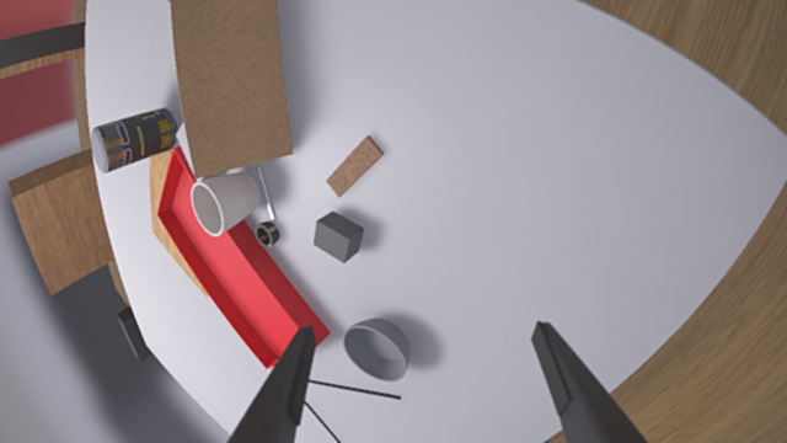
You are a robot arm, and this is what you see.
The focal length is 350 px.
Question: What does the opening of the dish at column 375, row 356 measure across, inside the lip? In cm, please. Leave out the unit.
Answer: 7.4

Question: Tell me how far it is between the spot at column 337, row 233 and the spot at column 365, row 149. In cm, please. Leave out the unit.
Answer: 7.9

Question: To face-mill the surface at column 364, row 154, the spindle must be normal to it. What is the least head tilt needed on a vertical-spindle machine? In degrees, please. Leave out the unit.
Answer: 0

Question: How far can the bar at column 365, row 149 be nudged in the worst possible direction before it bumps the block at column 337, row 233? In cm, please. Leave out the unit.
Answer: 2.0

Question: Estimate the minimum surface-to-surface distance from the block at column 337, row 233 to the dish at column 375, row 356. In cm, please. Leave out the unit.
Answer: 7.0

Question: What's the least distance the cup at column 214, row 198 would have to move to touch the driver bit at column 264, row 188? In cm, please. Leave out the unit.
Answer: 1.2

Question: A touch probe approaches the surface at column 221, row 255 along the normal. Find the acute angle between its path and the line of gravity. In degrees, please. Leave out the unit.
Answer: 0

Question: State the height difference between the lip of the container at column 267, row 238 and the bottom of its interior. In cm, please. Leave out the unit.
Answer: 1.1

